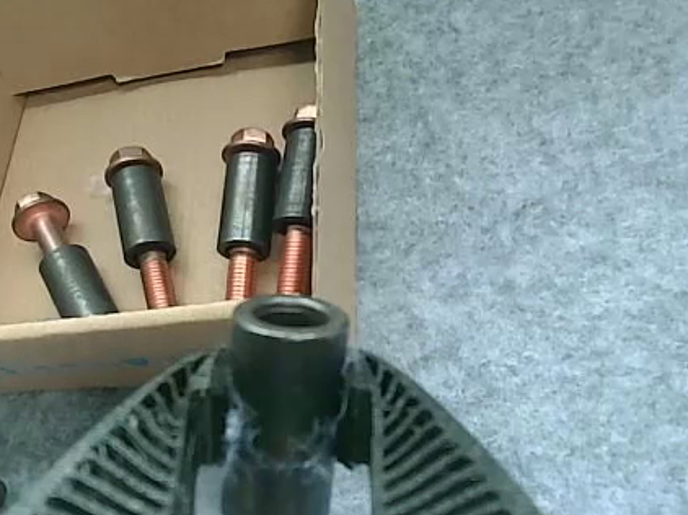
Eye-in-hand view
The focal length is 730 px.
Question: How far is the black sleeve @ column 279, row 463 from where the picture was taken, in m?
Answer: 0.108

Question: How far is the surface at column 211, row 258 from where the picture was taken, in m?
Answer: 0.256

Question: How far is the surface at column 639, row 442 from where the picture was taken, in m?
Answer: 0.197

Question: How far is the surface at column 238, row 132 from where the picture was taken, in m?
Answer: 0.255

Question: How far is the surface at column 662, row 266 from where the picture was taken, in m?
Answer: 0.215

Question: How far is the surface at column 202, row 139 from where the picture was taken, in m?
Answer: 0.281

